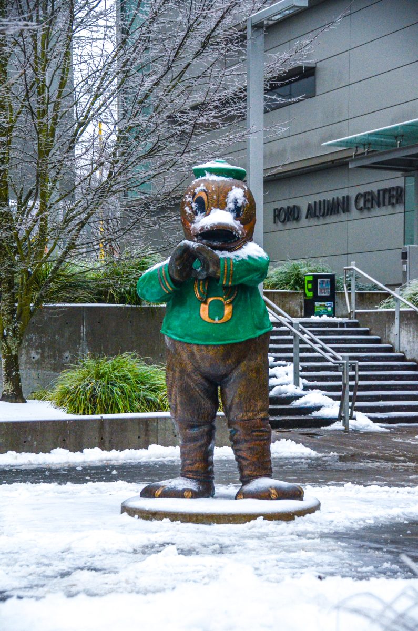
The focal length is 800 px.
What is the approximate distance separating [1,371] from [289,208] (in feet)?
54.7

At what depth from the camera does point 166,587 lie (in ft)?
11.5

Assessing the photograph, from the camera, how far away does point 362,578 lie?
12.1 ft

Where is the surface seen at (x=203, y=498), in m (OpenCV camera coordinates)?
(-0.04, 1.19, 5.19)

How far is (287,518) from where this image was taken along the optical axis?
487 centimetres

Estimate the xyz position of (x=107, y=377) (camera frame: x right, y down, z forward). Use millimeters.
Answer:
(-1254, 763, 9891)

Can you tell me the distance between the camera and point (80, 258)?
1117 cm

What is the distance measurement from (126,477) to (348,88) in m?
19.2

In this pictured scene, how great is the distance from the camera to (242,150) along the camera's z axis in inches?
1024

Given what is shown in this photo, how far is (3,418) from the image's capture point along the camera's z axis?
337 inches

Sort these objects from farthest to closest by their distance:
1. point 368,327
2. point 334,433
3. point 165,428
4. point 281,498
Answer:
point 368,327
point 334,433
point 165,428
point 281,498

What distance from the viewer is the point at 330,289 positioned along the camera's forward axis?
17781mm

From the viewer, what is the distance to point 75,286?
12.1m

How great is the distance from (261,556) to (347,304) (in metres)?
13.7

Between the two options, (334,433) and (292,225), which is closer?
(334,433)

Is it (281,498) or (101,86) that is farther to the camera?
(101,86)

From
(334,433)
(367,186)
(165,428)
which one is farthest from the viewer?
(367,186)

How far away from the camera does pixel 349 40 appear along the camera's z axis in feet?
77.8

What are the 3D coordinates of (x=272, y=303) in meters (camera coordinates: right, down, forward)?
(1.16, -0.21, 14.55)

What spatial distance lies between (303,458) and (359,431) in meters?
2.90

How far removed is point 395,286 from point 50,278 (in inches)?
558

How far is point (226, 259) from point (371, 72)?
19608mm

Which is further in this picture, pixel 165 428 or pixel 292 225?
pixel 292 225
